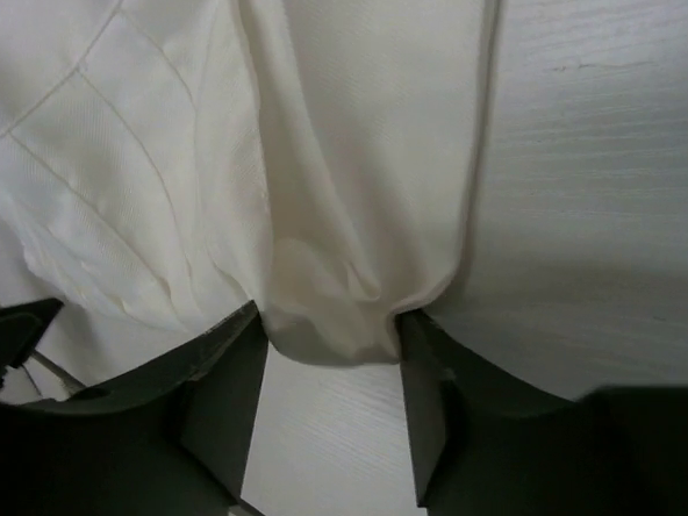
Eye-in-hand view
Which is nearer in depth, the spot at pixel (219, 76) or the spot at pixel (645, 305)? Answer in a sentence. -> Between the spot at pixel (219, 76) and the spot at pixel (645, 305), the one that comes first in depth is the spot at pixel (645, 305).
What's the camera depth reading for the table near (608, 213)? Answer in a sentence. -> In this image, the depth of the table near (608, 213) is roughly 3.8 inches.
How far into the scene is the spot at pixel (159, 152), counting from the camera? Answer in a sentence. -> The spot at pixel (159, 152) lies at roughly 7.4 inches from the camera.
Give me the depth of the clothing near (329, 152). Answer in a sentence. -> The distance between the lens and the clothing near (329, 152) is 5.3 inches.
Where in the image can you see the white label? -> I can't see the white label here.
